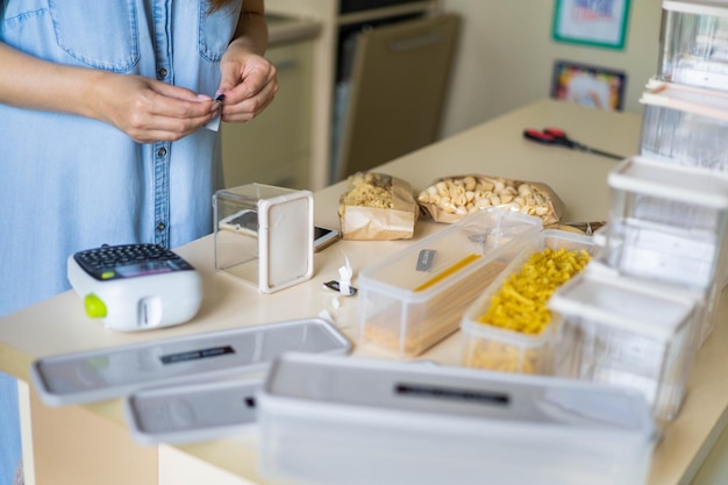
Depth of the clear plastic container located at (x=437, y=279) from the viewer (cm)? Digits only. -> 129.7
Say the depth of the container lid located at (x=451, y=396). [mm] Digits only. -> 1073
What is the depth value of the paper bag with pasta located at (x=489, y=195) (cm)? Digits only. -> 154.7
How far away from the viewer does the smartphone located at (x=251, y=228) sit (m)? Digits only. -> 1.372
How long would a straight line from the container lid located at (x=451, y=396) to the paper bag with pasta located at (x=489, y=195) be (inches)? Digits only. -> 20.1
